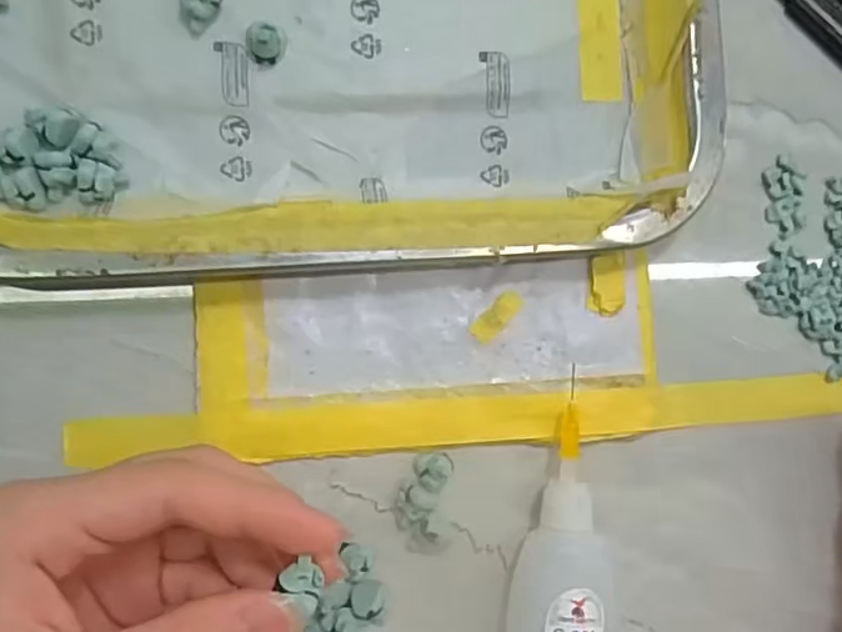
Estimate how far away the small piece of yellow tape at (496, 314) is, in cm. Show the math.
Edges: (519, 294), (475, 339)
Real size ≈ 2.1 cm
Size in the image = sqrt((519 - 475)^2 + (339 - 294)^2) = 63 px
Focal length ≈ 720 px
Depth = focal length * real size / size in the image = 720 * 2.1 / 63 = 24.0 cm
